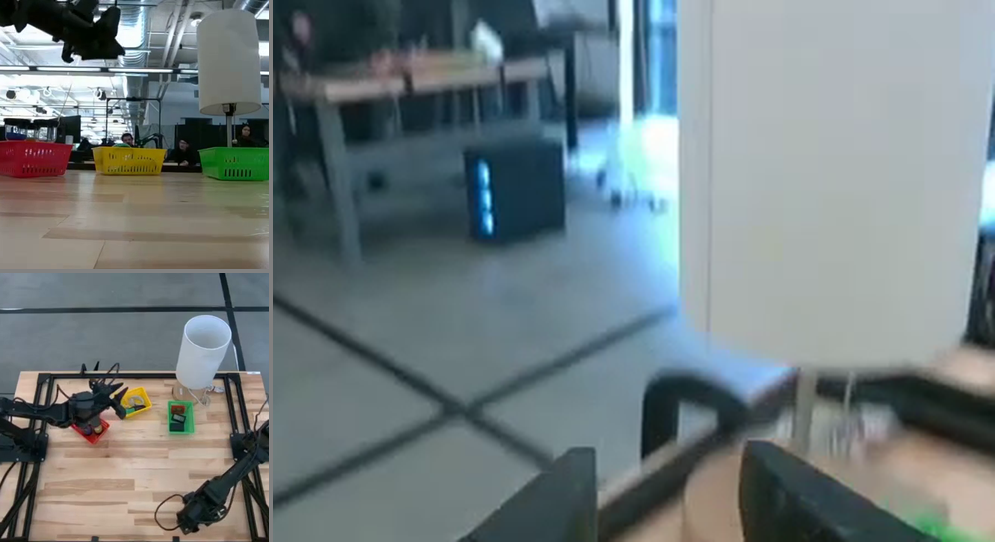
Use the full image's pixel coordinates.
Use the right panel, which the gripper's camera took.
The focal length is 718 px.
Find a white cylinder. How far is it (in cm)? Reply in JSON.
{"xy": [838, 153], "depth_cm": 31.0}
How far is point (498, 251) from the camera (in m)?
3.634
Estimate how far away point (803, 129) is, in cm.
31.0
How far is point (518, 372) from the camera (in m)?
2.500
